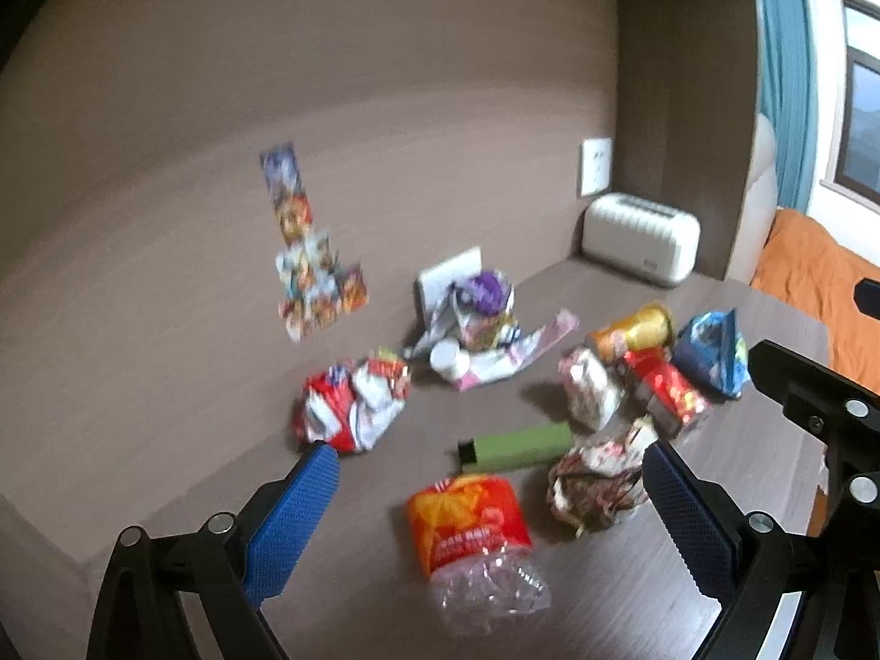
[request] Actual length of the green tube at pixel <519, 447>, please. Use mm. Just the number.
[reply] 94
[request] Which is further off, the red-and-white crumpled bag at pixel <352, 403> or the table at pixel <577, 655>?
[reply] red-and-white crumpled bag
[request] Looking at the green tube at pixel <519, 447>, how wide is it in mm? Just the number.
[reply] 30
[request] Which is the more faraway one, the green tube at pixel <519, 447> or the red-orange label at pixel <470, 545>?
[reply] green tube
